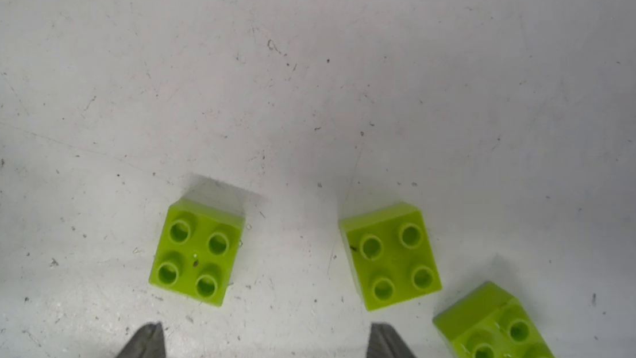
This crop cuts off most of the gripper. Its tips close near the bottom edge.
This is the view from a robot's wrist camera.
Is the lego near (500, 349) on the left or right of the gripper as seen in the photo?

right

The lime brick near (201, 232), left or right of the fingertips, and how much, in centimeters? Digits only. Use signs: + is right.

-2.8

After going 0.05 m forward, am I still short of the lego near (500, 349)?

Nope.

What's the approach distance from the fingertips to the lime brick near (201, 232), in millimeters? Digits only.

58

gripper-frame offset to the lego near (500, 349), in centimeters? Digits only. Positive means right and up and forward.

8.9, -5.2, 3.6

